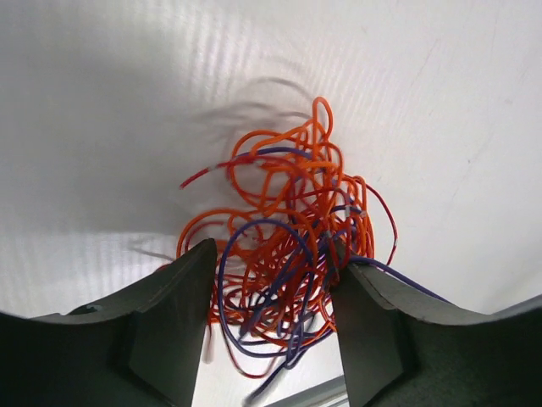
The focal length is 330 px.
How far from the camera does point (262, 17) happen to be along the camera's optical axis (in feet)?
0.372

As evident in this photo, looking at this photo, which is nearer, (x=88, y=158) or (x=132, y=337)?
(x=132, y=337)

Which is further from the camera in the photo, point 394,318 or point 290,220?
point 290,220

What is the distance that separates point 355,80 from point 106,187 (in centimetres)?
11.1

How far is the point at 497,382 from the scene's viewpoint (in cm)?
4.0

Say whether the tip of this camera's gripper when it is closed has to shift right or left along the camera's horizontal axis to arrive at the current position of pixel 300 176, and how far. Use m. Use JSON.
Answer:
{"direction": "right", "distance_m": 0.019}

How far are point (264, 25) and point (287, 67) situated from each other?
0.018m

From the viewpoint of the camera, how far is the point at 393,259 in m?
0.237

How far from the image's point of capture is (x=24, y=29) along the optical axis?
91 millimetres

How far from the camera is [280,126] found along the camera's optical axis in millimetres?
139

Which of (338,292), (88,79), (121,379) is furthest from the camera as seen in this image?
(338,292)

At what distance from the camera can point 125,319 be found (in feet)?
0.214

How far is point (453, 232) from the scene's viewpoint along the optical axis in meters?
0.255

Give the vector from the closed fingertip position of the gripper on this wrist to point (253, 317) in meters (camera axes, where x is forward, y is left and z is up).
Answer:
(-0.015, 0.001, -0.025)

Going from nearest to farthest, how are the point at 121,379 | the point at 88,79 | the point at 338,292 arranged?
the point at 121,379
the point at 88,79
the point at 338,292

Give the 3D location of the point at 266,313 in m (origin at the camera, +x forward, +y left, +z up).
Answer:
(0.139, -0.003, -0.042)

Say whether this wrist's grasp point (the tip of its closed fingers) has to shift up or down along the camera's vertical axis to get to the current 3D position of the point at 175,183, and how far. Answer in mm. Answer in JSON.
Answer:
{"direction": "up", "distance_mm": 29}

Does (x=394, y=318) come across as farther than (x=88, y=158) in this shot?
No

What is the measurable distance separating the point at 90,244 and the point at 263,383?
18.3cm

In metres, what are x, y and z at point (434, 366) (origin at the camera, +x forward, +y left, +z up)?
(0.052, -0.028, -0.024)

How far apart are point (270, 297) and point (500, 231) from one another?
0.274 meters

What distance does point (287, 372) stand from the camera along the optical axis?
261 millimetres

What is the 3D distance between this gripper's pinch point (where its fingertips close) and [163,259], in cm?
4.3

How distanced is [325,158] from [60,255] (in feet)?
0.388

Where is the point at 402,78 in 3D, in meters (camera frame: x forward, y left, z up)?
(0.153, -0.067, 0.063)

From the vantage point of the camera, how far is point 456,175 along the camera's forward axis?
0.215 meters

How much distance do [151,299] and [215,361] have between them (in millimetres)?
148
